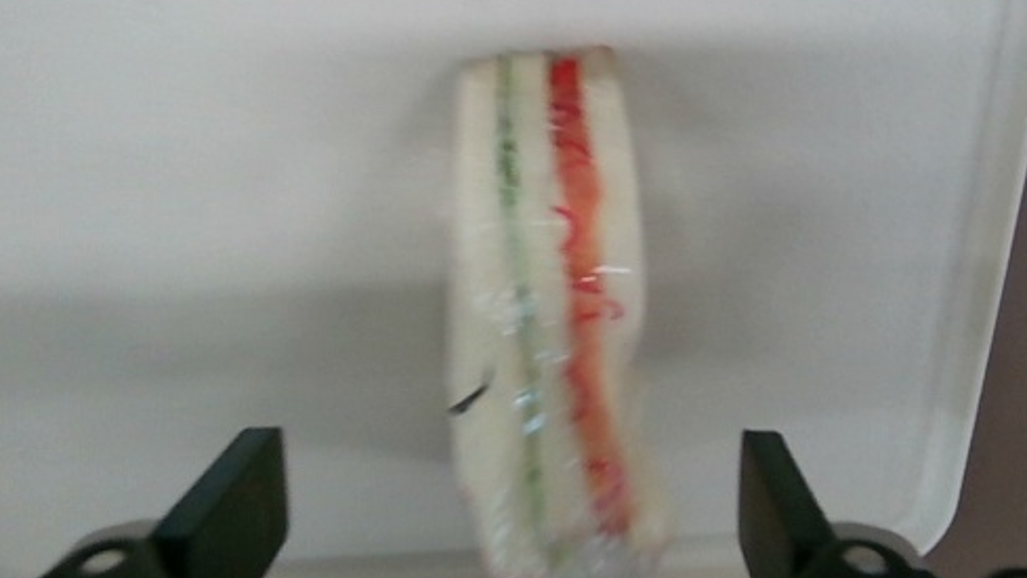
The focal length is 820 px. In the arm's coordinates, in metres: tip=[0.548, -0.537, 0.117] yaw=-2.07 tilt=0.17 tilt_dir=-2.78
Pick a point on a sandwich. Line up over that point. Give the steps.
Sandwich: at (542, 341)
Where the gripper would land: (504, 323)
Gap right in the image ≈ 0.010 m
Gap up in the image ≈ -0.005 m
Image right, in the arm's axes = (cos(yaw), sin(yaw)) = (cos(-2.07), sin(-2.07)) = (-0.479, -0.878)
Image up, in the arm's axes = (-sin(yaw), cos(yaw)) = (0.878, -0.479)
Move = gap right * image right + gap up * image up = 0.010 * (-0.479, -0.878) + (-0.005) * (0.878, -0.479) = (-0.009, -0.006) m
Target = tip + move = (0.548, -0.537) + (-0.009, -0.006) = (0.539, -0.543) m
Distance to move = sqrt((-0.009)^2 + (-0.006)^2) = 0.011 m
Lined up to begin with (within 0.02 m)? 0.011 < 0.02, so yes
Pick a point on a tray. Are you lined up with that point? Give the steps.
Tray: at (112, 5)
Where the gripper would land: (504, 323)
Gap right in the image ≈ -0.106 m
Gap up in the image ≈ 0.082 m
Image right, in the arm's axes = (cos(yaw), sin(yaw)) = (cos(-2.07), sin(-2.07)) = (-0.479, -0.878)
Image up, in the arm's axes = (-sin(yaw), cos(yaw)) = (0.878, -0.479)
Move = gap right * image right + gap up * image up = -0.106 * (-0.479, -0.878) + 0.082 * (0.878, -0.479) = (0.123, 0.054) m
Target = tip + move = (0.548, -0.537) + (0.123, 0.054) = (0.671, -0.483) m
Distance to move = sqrt(0.123^2 + 0.054^2) = 0.134 m
Lined up (within 0.02 m)? 0.134 >= 0.02, so no
